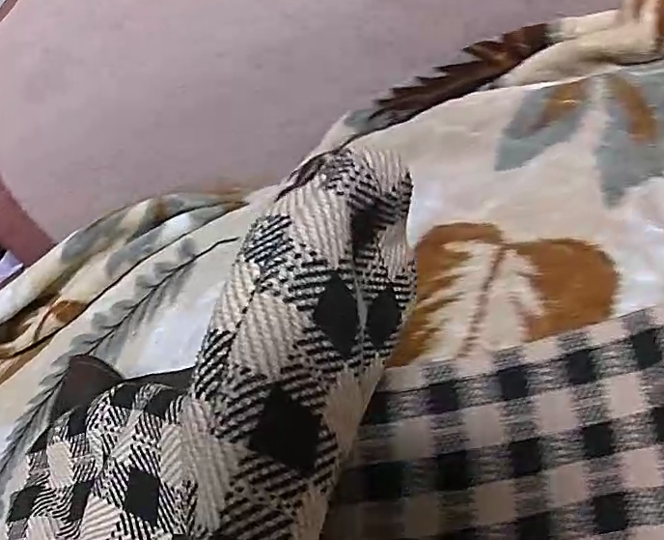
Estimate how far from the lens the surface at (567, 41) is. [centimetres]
Looks like 30.9cm.
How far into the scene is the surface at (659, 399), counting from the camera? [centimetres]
Roughly 18.0cm.
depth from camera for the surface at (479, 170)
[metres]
0.314m.
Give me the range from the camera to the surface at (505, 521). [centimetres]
Its depth is about 17.7cm.
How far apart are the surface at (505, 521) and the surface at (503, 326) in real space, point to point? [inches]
Somewhere around 3.6in.
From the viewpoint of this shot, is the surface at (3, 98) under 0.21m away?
no
